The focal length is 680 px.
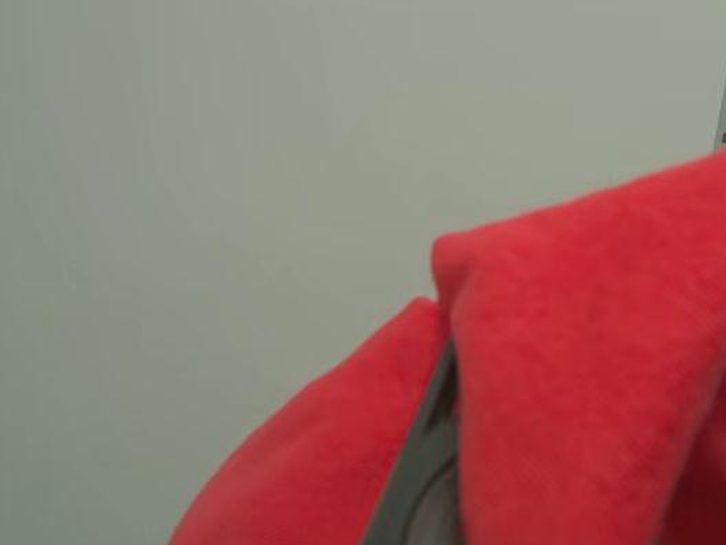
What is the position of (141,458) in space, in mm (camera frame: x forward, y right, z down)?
(610, -183, 158)

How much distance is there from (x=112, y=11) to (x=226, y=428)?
34.3 cm

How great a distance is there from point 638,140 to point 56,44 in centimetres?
51.1

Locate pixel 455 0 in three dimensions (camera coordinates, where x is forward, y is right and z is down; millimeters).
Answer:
(550, 78, -222)

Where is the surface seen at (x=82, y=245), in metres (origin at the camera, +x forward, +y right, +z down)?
(0.535, -0.199, -0.020)

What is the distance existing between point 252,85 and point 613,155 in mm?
357

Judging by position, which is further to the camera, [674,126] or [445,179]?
[674,126]

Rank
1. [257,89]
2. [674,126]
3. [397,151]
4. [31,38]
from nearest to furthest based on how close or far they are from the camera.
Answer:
[31,38], [257,89], [397,151], [674,126]

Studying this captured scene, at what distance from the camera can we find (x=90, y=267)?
21.35 inches

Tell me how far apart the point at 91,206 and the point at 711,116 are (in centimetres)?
59.8

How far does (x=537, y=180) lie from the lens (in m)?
0.637

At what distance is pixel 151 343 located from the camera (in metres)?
0.577

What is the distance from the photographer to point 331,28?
529 millimetres

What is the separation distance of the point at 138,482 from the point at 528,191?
43.6 centimetres

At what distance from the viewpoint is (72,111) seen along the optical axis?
50.0 centimetres

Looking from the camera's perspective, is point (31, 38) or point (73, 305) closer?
point (31, 38)

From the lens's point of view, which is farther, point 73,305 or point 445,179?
point 445,179

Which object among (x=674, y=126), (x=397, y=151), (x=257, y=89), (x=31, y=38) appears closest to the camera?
(x=31, y=38)

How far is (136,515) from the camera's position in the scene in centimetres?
62.8

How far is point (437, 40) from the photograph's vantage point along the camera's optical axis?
55.8 centimetres

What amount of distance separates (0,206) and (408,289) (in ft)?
1.046

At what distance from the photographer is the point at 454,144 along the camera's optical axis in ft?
1.959

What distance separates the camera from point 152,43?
49.8 cm
